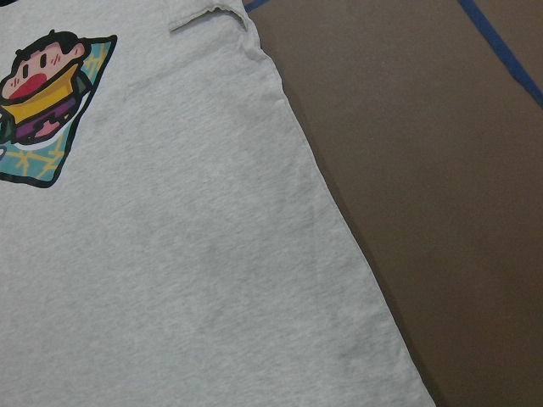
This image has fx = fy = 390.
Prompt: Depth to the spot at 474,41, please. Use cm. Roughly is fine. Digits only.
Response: 30

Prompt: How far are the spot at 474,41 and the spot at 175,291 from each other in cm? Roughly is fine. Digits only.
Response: 31

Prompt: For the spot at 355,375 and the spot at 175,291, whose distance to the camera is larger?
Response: spot at 175,291

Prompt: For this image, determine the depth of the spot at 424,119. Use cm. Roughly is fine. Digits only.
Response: 30

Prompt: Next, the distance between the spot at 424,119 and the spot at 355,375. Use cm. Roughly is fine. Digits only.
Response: 19

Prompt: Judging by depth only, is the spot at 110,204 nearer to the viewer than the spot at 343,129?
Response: no

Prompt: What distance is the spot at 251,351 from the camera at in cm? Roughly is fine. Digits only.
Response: 29

